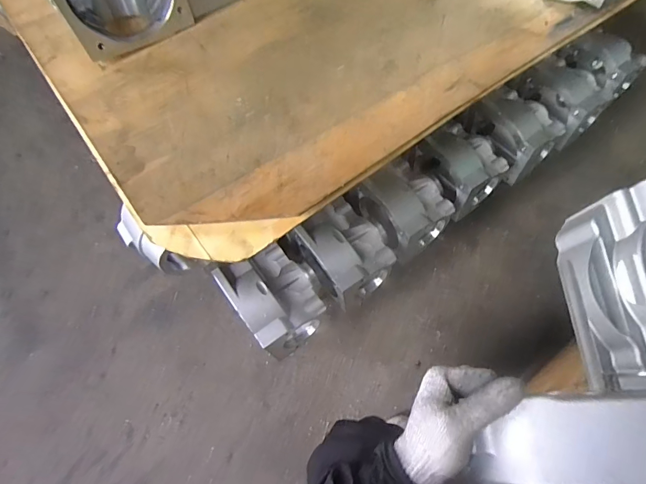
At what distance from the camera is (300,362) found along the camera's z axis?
926mm

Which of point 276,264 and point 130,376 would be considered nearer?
point 276,264

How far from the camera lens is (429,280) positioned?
98.5 centimetres

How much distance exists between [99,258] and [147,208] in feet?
2.161

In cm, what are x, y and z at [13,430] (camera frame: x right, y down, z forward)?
(-71.3, 43.9, 94.3)

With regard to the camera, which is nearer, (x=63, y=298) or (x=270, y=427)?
(x=270, y=427)

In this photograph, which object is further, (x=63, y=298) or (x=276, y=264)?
(x=63, y=298)

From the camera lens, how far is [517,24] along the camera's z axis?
66.2 centimetres

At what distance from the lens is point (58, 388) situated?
0.984 metres

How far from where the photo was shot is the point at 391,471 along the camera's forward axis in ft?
1.105

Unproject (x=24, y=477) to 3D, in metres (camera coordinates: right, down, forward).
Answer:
(-0.642, 0.511, 0.876)

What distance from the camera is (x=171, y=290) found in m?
1.032

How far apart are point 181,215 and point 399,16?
49.8 cm

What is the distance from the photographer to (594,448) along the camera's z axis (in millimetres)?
275

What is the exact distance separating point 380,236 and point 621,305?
445 mm

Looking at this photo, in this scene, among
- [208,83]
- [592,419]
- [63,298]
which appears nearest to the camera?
[592,419]

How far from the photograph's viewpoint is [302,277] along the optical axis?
72.7cm

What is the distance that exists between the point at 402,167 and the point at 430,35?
0.243 m

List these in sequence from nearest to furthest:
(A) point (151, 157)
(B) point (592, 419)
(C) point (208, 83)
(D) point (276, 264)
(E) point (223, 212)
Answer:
(B) point (592, 419)
(E) point (223, 212)
(A) point (151, 157)
(C) point (208, 83)
(D) point (276, 264)

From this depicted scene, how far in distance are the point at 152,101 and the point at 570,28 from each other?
26.94 inches

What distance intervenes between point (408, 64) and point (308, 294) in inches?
16.56

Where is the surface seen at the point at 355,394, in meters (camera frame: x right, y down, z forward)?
(0.075, 0.351, 0.899)

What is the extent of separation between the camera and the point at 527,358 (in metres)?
0.882
